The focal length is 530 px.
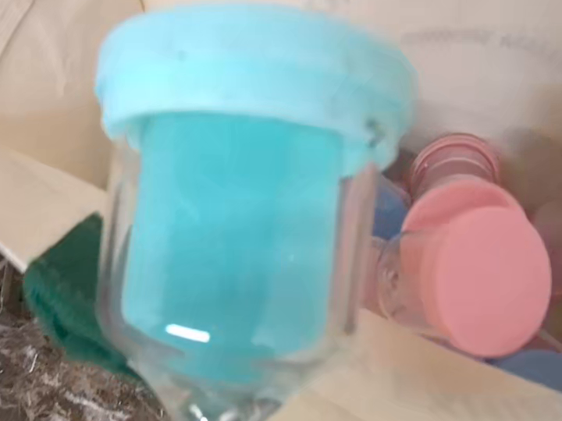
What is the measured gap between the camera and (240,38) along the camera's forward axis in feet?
0.247

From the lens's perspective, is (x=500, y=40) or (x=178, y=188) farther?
(x=500, y=40)

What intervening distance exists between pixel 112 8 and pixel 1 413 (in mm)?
259

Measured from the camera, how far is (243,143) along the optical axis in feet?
0.256

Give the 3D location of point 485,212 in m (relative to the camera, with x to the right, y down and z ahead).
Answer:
(0.062, 0.002, 0.187)

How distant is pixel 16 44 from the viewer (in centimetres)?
17.5

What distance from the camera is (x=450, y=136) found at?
297 millimetres

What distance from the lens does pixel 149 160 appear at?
0.261ft

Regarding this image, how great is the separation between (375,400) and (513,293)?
0.058 meters

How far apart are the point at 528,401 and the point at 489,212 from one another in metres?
0.057

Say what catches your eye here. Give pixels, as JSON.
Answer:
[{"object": "teal hourglass", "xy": [236, 247]}]

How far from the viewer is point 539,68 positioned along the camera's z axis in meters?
0.260

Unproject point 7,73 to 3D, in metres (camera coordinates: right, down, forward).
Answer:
(-0.095, -0.044, 0.174)

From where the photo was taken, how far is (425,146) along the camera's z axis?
0.306 metres

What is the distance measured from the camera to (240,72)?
0.075 meters

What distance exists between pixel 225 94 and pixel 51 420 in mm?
319
